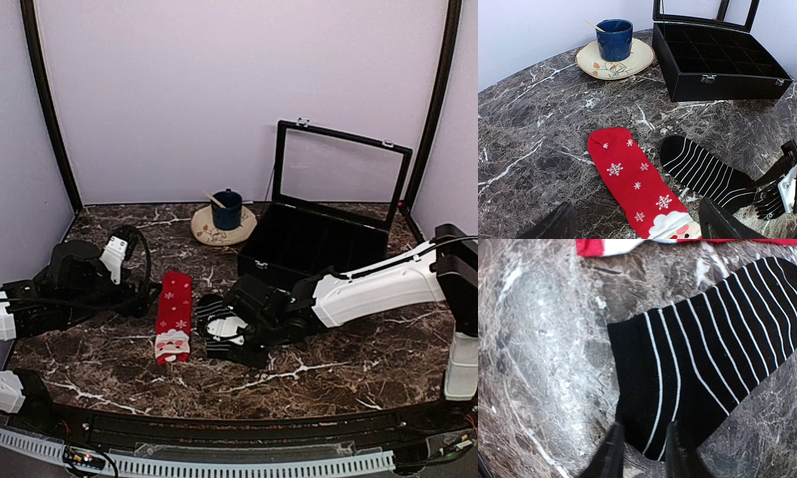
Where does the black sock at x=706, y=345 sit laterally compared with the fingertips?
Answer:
Right 3.6 centimeters
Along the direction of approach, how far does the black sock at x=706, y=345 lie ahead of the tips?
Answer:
4.3 centimeters
